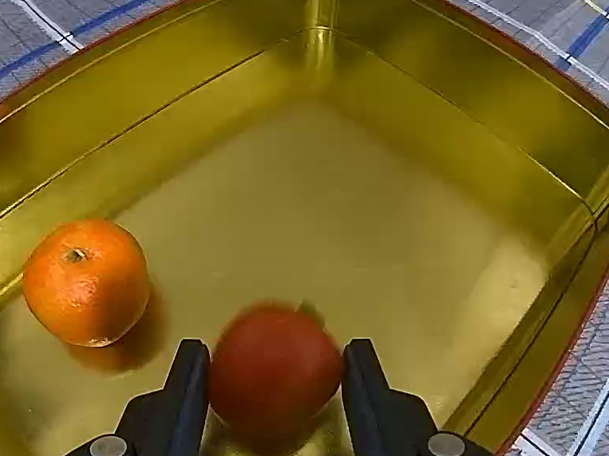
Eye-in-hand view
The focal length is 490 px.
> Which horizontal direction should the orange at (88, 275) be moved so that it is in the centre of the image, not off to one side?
right
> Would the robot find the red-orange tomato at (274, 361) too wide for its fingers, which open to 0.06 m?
no
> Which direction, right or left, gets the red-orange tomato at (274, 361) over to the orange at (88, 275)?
left
